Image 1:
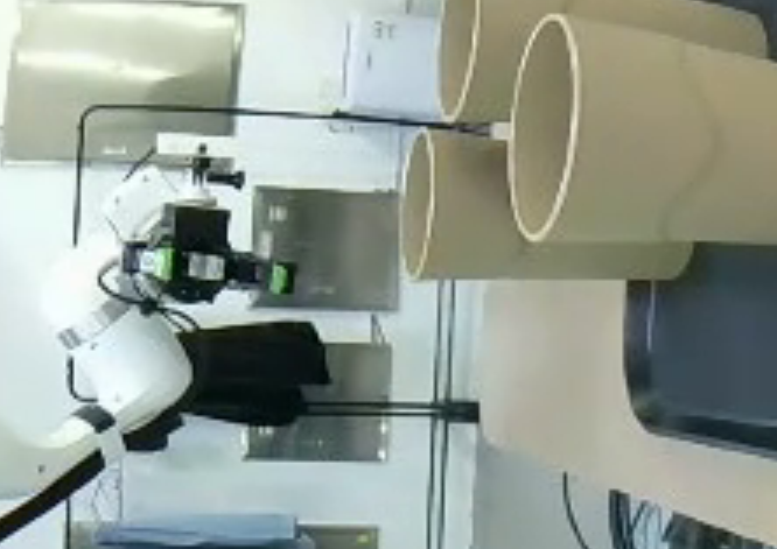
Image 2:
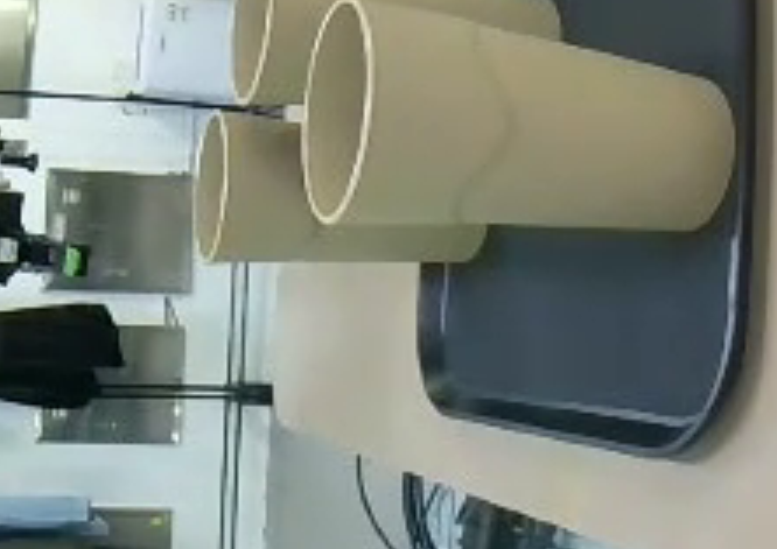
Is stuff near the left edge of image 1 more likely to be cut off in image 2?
Yes
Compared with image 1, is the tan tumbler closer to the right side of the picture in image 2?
No
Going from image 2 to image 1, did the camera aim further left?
Yes
